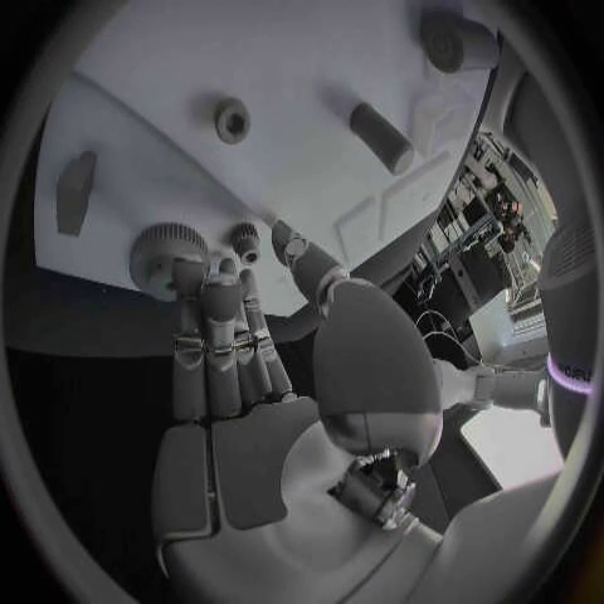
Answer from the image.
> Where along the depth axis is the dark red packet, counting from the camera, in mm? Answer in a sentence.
I can't answer that: there isn't a dark red packet in the photo.
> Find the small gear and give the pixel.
(242, 234)
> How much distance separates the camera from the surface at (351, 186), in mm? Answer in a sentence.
From the lens, the surface at (351, 186) is about 134 mm away.
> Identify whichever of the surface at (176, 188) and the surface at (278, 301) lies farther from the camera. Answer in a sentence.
Measured from the camera, the farther of the surface at (176, 188) and the surface at (278, 301) is the surface at (278, 301).
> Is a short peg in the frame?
yes
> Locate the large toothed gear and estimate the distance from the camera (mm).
(164, 252), 84 mm
